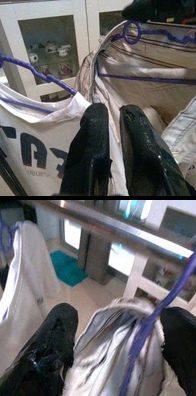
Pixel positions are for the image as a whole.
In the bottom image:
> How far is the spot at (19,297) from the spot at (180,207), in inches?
22.2 inches
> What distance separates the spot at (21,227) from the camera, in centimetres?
30.1 centimetres
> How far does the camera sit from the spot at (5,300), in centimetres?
27.7 centimetres
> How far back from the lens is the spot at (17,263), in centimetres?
30.1 centimetres
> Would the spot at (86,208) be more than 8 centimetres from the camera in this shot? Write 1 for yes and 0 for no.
1
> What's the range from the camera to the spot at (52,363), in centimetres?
6.4 centimetres
